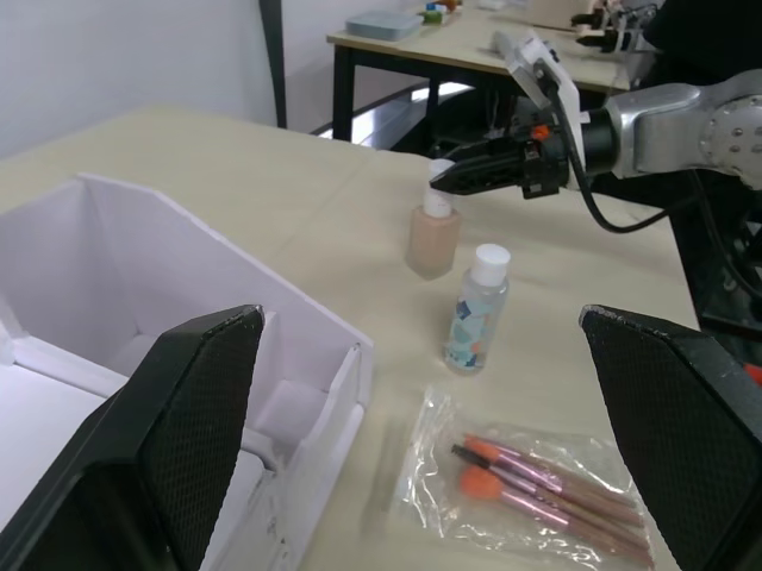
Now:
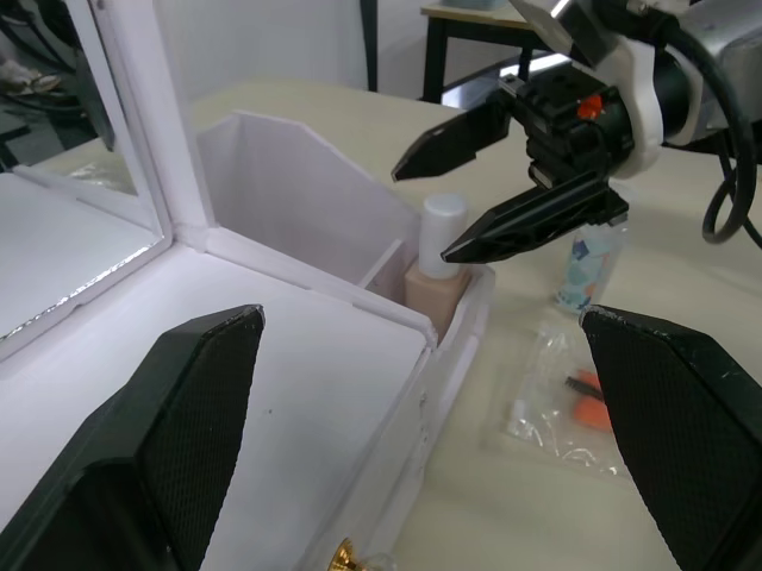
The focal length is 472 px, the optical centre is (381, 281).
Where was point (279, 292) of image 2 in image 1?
hidden
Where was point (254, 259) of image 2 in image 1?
[72, 373]
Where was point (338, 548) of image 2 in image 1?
out of view
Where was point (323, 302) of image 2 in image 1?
hidden
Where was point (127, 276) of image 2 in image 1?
out of view
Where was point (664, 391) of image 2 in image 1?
on the gripper
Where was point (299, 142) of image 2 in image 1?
[155, 209]
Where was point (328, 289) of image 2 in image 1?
hidden
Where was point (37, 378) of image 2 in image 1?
out of view
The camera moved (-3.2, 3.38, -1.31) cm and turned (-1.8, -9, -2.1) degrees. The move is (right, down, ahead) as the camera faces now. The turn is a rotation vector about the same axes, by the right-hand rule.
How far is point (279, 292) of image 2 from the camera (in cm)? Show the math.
Match in image 1: hidden, so can't triangulate
Depth by eye ~ 18.9 cm
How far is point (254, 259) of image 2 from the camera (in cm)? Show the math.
Match in image 1: (72, 373)
Lens distortion: small
With the camera's turn undone = (72, 373) rotated by (1.8, 9, 2.1) degrees = (167, 342)
Disparity in x = 167 - 254 = -87 px
Pixels from centre = 167 - 381 = -214 px
Depth = (focal length * move right - pixels from centre * move ahead) / disparity = (472 * (-3.2) - (-214) * (-1.31)) / (-87) = (-1510.4 - 280.34) / (-87) = -1790.74 / (-87) = 20.6 cm
